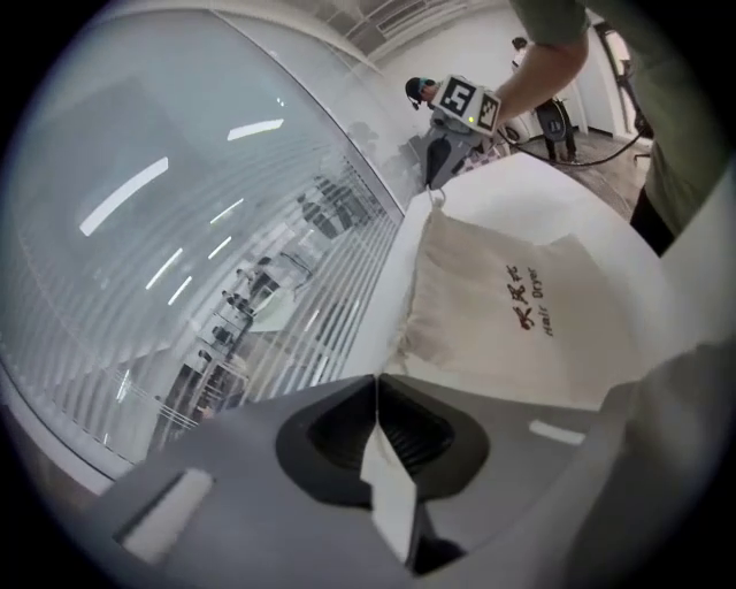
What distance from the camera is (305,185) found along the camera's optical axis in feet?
1.36

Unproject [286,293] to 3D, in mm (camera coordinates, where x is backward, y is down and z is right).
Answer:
(-341, 0, -176)

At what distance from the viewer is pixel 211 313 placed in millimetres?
232

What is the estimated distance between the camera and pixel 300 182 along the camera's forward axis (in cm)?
40.6

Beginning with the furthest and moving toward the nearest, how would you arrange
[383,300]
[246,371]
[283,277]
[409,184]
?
[409,184]
[383,300]
[283,277]
[246,371]

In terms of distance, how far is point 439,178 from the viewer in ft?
0.89

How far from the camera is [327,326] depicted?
39.3 centimetres

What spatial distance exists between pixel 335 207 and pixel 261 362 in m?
0.45

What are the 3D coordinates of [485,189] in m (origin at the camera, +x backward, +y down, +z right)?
(-0.495, -0.371, 0.405)

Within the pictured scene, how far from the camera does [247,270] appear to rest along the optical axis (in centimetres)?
29.1

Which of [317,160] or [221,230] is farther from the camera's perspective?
[317,160]

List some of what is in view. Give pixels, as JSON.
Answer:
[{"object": "bag", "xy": [541, 310]}, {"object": "white strip", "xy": [391, 484]}]

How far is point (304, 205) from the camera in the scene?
40.7 cm

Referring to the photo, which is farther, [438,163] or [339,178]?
[339,178]

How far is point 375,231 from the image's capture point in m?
0.61

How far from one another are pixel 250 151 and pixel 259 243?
10.03 inches

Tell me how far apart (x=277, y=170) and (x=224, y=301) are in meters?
0.35

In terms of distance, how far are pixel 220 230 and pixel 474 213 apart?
63.4 centimetres
